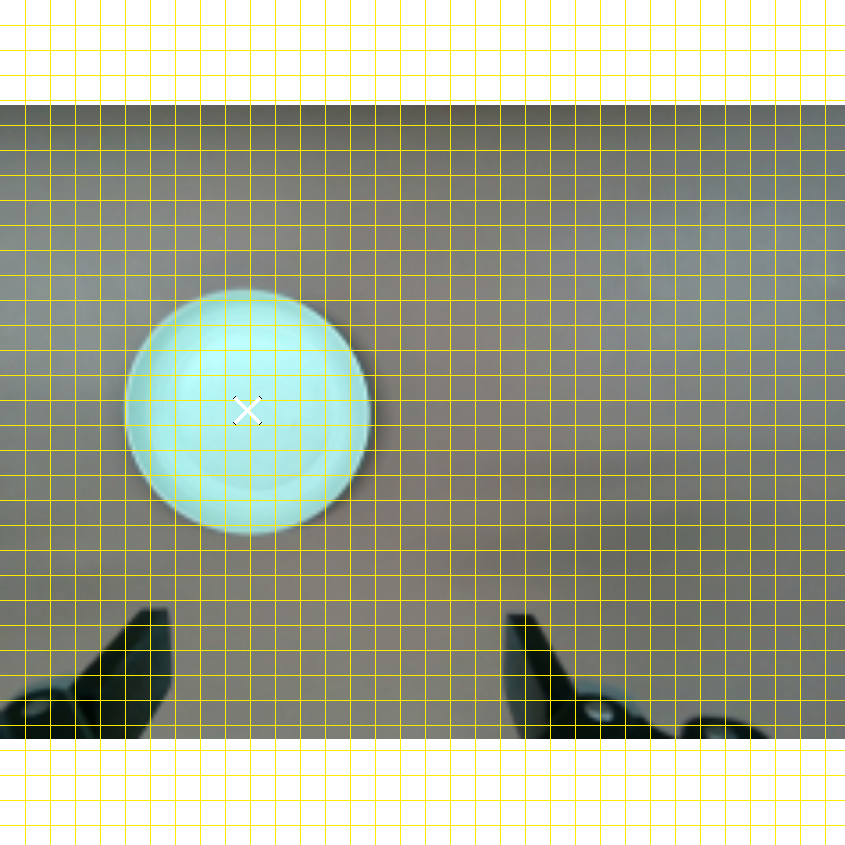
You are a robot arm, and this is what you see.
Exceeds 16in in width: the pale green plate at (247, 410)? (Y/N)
N

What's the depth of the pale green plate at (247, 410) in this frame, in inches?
Roughly 21.5in.

